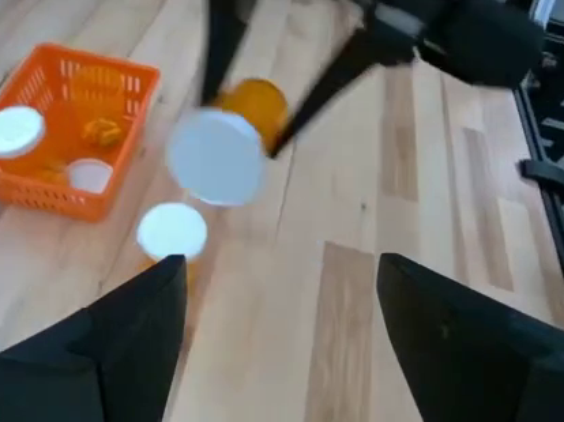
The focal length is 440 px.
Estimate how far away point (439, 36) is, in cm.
17.7
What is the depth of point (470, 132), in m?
0.516
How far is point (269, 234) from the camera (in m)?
0.384
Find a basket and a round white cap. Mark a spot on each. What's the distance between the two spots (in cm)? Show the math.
Basket: pixel (67, 82), depth ~ 41.3 cm
Round white cap: pixel (214, 157), depth ~ 19.7 cm
Gap in the image plane ~ 17.9 cm
Depth gap = 41.3 - 19.7 = 21.6 cm
Straight-line distance = sqrt(gap in the image plane**2 + depth gap**2) = sqrt(17.9**2 + 21.6**2) = 28.1 cm
